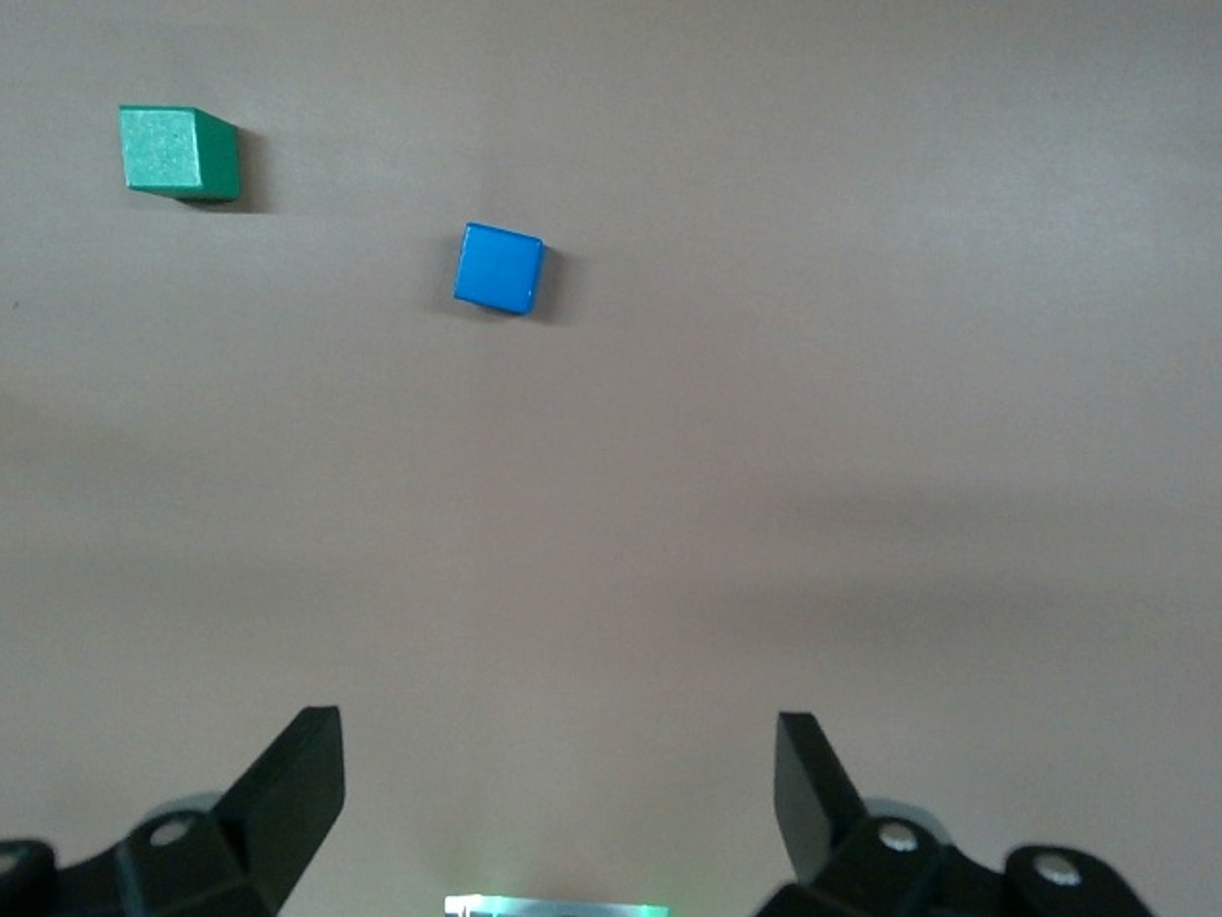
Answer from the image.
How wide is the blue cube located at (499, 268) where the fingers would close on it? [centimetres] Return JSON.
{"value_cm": 5}

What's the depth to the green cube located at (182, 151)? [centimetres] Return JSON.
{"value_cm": 46}

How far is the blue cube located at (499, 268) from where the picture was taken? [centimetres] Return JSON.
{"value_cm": 48}

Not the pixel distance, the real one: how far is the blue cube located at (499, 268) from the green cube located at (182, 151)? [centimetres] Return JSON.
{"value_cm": 21}

